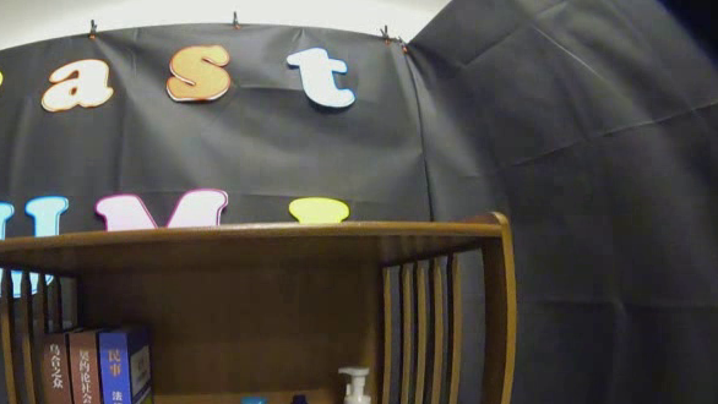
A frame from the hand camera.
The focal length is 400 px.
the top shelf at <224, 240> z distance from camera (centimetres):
33.5
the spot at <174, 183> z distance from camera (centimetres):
97.7
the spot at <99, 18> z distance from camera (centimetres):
118.1
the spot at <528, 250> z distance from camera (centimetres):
101.6
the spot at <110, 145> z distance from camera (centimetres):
95.5
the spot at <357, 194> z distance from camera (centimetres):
116.3
